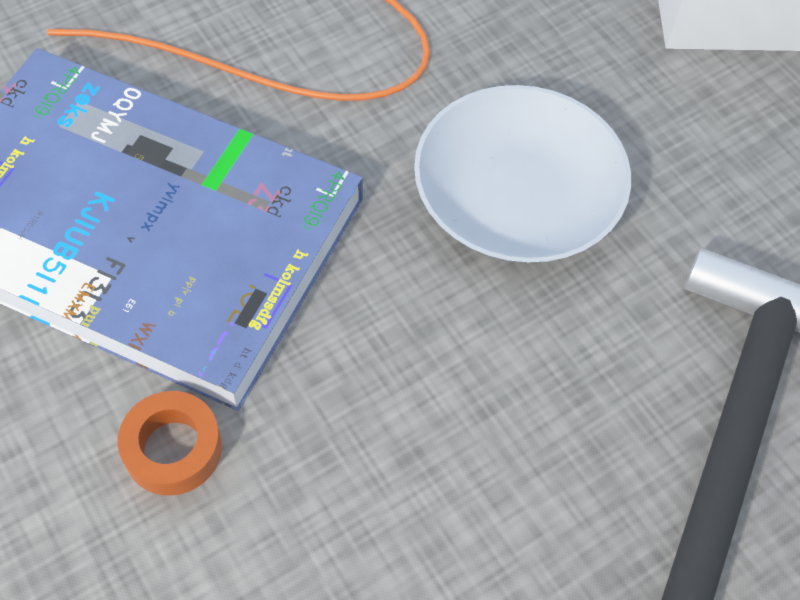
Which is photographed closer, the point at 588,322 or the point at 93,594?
the point at 93,594

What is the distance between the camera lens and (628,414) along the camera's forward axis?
2.072ft

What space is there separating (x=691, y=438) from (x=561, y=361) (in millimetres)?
86

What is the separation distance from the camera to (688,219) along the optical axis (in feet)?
2.293

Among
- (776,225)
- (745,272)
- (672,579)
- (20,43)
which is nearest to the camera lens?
(672,579)

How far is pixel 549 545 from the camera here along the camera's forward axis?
593 millimetres

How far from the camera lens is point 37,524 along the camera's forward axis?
1.939ft

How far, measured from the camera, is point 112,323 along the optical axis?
2.045ft

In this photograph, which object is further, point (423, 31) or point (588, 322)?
point (423, 31)

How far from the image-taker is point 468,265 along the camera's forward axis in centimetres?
67.8

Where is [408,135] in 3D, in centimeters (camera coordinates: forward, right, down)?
(72.6, 0.6, -10.9)

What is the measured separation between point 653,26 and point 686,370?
0.889 ft

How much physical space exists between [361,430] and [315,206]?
0.141 meters

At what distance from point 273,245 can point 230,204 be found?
4.0 centimetres

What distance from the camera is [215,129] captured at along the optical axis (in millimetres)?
693

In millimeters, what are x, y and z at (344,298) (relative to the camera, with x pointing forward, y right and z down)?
(664, -34, -1)

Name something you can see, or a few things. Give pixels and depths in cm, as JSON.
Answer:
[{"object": "book", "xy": [158, 226], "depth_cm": 65.6}]

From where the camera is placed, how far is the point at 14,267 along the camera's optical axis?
0.640m
